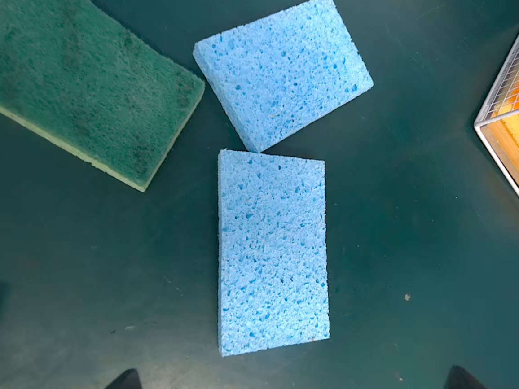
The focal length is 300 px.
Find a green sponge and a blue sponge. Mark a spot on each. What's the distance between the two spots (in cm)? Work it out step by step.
Green sponge: pixel (3, 29), depth ≈ 15.3 cm
Blue sponge: pixel (273, 278), depth ≈ 19.6 cm
Gap in the image plane ≈ 18.7 cm
Depth gap = 19.6 - 15.3 = 4.3 cm
Distance = √(gap in the image plane² + depth gap²) = √(18.7² + 4.3²) = 19.2 cm
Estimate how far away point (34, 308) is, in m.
0.156
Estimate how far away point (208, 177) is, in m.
0.199
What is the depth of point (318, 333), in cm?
20.5
